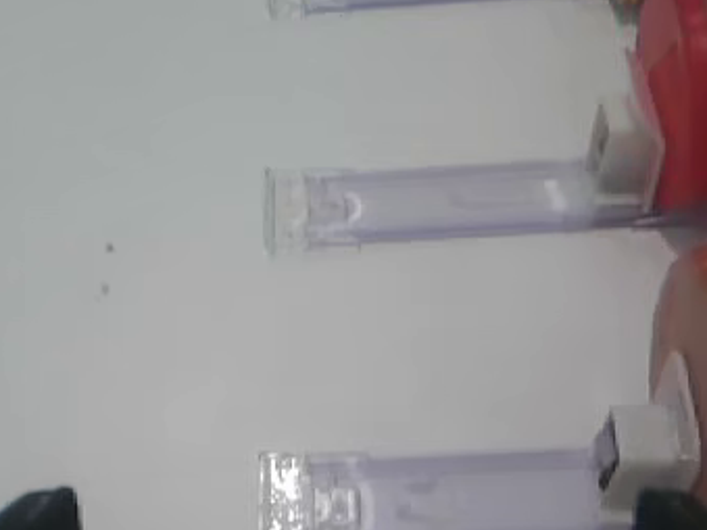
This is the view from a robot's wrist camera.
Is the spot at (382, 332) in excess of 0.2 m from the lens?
yes
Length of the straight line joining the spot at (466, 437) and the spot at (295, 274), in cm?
9.3 cm
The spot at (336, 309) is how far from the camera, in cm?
37.6 cm
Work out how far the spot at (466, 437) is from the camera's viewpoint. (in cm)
34.2 cm
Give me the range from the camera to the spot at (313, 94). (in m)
0.442 m
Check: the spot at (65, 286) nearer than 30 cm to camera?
no
